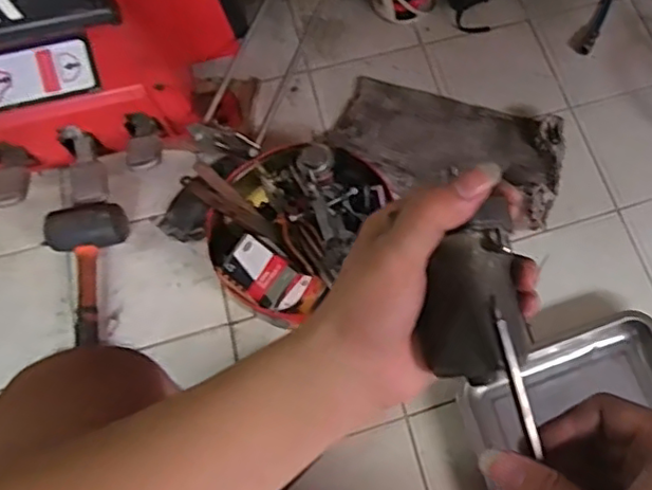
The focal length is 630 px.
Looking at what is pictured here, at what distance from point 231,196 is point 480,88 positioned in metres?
0.435

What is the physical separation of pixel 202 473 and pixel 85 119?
82.0 cm

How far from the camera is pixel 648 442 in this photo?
263mm

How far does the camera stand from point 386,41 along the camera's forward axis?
108.2 cm

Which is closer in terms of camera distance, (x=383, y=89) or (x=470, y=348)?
(x=470, y=348)

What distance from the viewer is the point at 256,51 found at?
3.506 ft

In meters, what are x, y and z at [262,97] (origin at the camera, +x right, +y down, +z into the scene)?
(-0.090, -0.243, 1.098)

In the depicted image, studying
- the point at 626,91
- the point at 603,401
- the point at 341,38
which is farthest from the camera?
the point at 341,38

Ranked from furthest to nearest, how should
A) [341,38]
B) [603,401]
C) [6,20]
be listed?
[341,38], [6,20], [603,401]

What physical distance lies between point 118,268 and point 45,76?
0.944 feet

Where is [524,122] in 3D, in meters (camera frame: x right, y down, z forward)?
(0.332, -0.205, 0.996)

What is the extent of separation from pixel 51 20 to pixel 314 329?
2.141 ft

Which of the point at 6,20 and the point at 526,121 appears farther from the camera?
the point at 526,121

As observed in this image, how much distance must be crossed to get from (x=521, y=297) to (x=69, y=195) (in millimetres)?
872

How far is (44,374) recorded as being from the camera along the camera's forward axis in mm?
424

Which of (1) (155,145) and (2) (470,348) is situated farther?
(1) (155,145)

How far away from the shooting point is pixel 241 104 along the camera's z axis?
1088 millimetres

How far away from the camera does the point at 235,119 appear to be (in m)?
1.075

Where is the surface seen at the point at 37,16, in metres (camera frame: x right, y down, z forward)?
(-0.301, -0.254, 0.802)

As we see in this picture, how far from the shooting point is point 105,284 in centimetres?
100.2

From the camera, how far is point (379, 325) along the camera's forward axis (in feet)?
0.960

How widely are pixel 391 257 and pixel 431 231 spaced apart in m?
0.021

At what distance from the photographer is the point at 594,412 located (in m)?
0.283
